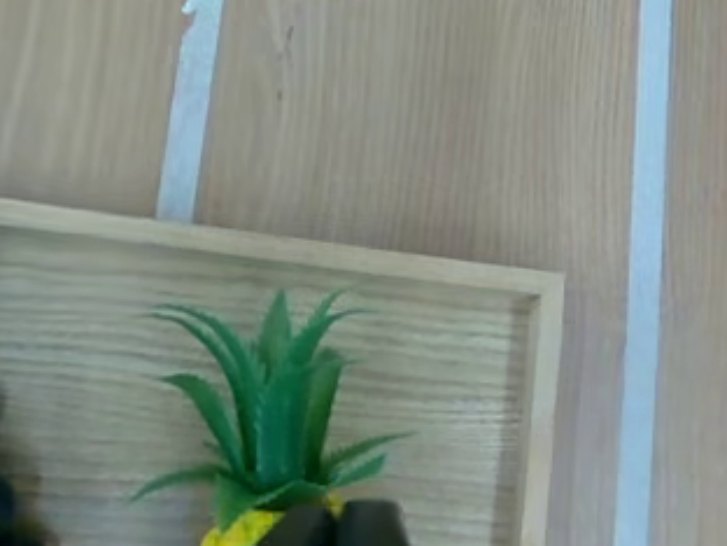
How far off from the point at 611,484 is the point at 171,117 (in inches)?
7.71

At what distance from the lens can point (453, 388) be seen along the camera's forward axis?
0.296 meters

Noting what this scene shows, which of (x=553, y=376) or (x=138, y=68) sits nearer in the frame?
(x=553, y=376)

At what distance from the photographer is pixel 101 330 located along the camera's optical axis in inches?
11.59

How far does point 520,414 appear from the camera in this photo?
29.5 cm

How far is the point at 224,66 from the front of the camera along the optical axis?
32.0cm

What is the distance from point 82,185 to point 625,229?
187 mm

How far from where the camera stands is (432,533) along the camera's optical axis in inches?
11.35

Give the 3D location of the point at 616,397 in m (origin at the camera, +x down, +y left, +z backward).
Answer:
(0.043, -0.088, -0.307)

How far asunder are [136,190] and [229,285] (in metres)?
0.048

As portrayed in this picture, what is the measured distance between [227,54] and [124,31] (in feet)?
0.117

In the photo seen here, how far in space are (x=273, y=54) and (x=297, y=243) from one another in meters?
0.076

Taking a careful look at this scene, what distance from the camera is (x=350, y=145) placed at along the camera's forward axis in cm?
31.7

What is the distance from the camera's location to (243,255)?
0.936ft

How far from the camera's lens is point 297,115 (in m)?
0.318

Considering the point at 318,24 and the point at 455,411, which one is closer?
the point at 455,411

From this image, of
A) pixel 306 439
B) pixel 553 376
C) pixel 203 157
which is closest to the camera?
pixel 306 439

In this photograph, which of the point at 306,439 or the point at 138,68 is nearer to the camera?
the point at 306,439

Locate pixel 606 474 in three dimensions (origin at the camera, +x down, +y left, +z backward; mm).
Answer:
(69, -84, -302)

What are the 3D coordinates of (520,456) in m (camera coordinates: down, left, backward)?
(0.059, -0.051, -0.286)

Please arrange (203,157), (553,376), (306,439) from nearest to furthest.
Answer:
(306,439)
(553,376)
(203,157)

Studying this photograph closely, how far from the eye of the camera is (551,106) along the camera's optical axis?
0.323 metres
